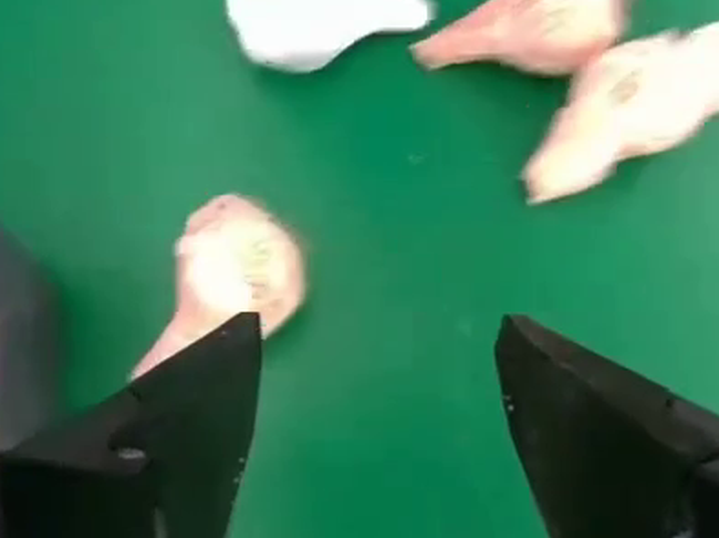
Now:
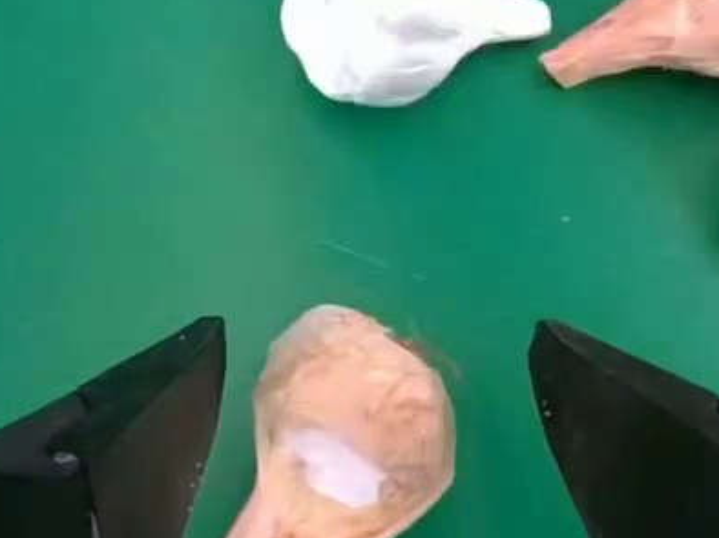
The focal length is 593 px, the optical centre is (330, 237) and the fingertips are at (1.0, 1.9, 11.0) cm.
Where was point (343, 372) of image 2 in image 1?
[229, 232]
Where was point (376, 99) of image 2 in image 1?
[289, 67]
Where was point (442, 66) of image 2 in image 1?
[335, 46]
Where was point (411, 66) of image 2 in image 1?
[311, 48]
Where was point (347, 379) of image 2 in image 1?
[231, 233]
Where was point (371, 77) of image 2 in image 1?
[283, 53]
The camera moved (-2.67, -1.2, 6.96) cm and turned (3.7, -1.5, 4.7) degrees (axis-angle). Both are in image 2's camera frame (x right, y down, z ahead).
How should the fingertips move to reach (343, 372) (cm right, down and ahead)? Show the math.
In image 1: (229, 232)
Lens distortion: small
Without the rotation = (229, 232) rotated by (-3.7, 1.5, -4.7) degrees = (246, 278)
Shift in x = 246 − 343 = -97 px
Pixels from centre = 246 − 330 = -84 px
Depth = (focal length × move right − pixels from centre × move ahead) / shift = (593 × (-2.67) − (-84) × 6.96) / (-97) = (-1583.31 − (-584.64)) / (-97) = -998.67 / (-97) = 10.3 cm
Right of the camera = (x − centre x) × depth / focal length = (343 − 330) × 10.3 / 593 = 0.2 cm
Down from the camera = (y − centre y) × depth / focal length = (372 − 237) × 10.3 / 593 = 2.3 cm
From the fingertips = (right, down, depth) − fingertips = (0.2, 2.3, 10.3) − (1.0, 1.9, 11.0) = (-0.8, 0.4, -0.7) cm
Is that point where the fingertips would close? yes
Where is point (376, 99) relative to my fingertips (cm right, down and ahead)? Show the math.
In image 1: (289, 67)
Lens distortion: small
Without the rotation = (289, 67) rotated by (-3.7, 1.5, -4.7) degrees = (293, 111)
Shift in x = 293 − 376 = -83 px
Pixels from centre = 293 − 330 = -37 px
Depth = (focal length × move right − pixels from centre × move ahead) / shift = (593 × (-2.67) − (-37) × 6.96) / (-83) = (-1583.31 − (-257.52)) / (-83) = -1325.79 / (-83) = 16.0 cm
Right of the camera = (x − centre x) × depth / focal length = (376 − 330) × 16.0 / 593 = 1.2 cm
Down from the camera = (y − centre y) × depth / focal length = (99 − 237) × 16.0 / 593 = -3.7 cm
From the fingertips = (right, down, depth) − fingertips = (1.2, -3.7, 16.0) − (1.0, 1.9, 11.0) = (0.2, -5.6, 5.0) cm
Is that point where the fingertips would close? no
